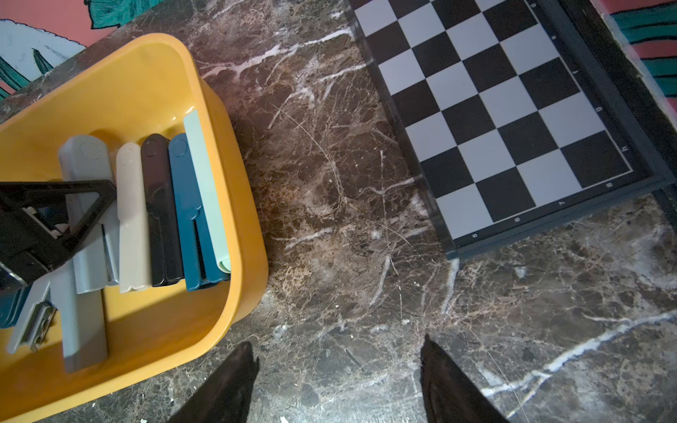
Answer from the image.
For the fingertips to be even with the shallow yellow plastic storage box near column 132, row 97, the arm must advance 19.6 centimetres.
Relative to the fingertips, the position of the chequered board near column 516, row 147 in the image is higher.
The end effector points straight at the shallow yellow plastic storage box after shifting 20.3 centimetres to the left and 8.2 centimetres up.
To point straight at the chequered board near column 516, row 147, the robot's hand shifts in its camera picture up.
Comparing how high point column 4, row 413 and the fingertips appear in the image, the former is lower.
